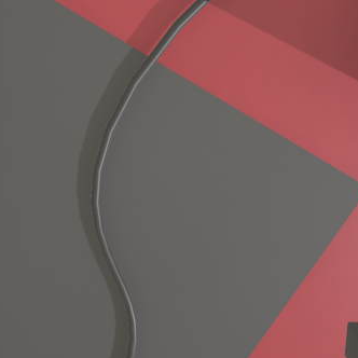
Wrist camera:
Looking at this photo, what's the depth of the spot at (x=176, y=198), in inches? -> approx. 8.1 inches
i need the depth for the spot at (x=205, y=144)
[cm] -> approx. 20.0 centimetres
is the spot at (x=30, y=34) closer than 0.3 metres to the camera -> yes
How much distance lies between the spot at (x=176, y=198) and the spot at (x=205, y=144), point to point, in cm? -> approx. 2.8 centimetres
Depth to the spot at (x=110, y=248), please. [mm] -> approx. 210 millimetres
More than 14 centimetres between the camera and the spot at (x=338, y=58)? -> yes
